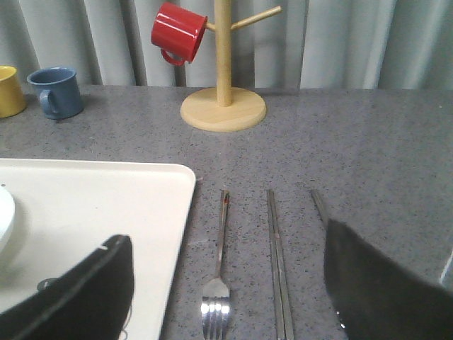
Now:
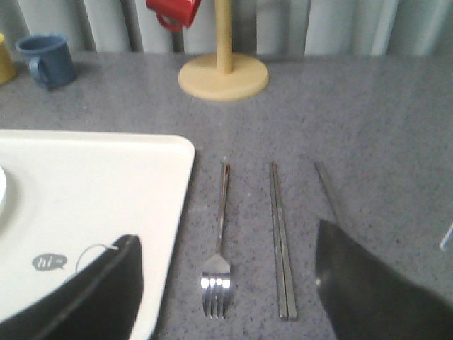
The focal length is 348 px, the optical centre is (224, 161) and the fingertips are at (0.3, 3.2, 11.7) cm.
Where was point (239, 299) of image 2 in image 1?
[238, 323]
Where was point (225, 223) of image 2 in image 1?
[224, 248]
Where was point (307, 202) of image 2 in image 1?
[303, 229]
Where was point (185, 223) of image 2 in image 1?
[185, 248]
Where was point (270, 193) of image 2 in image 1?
[267, 219]
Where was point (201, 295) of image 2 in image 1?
[201, 318]
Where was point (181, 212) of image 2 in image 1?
[182, 237]
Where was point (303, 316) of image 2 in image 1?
[300, 339]
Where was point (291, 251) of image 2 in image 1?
[288, 275]
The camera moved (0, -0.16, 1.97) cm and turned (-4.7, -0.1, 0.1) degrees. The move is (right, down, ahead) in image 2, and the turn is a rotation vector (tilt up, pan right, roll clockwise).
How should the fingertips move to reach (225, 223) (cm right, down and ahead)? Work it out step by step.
Same point in image 1: (224, 248)
Lens distortion: small
With the camera's turn undone = (224, 248) rotated by (4.7, 0.1, -0.1) degrees = (225, 218)
Parallax in y = 218 - 223 = -5 px, too small to triangulate
Estimated depth ~ 35.0 cm
Right of the camera = (x - centre x) * depth / focal length = (225 - 224) * 35.0 / 348 = 0.1 cm
Down from the camera = (y - centre y) * depth / focal length = (223 - 161) * 35.0 / 348 = 6.2 cm
From the fingertips = (right, down, depth) - fingertips = (0.1, 6.2, 35.0) - (0.3, 3.2, 11.7) = (-0.2, 3.0, 23.3) cm
Between the fingers? no
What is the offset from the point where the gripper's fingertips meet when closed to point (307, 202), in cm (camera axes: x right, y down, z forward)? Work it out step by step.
Same point in image 1: (303, 229)
Lens distortion: small
With the camera's turn undone = (303, 229) rotated by (4.7, 0.1, -0.1) degrees = (303, 200)
Parallax in x = 303 - 307 = -4 px, too small to triangulate
Estimated depth ~ 36.7 cm
Right of the camera = (x - centre x) * depth / focal length = (307 - 224) * 36.7 / 348 = 8.8 cm
Down from the camera = (y - centre y) * depth / focal length = (202 - 161) * 36.7 / 348 = 4.3 cm
From the fingertips = (right, down, depth) - fingertips = (8.8, 4.3, 36.7) - (0.3, 3.2, 11.7) = (8.5, 1.1, 25.0) cm
Between the fingers? no
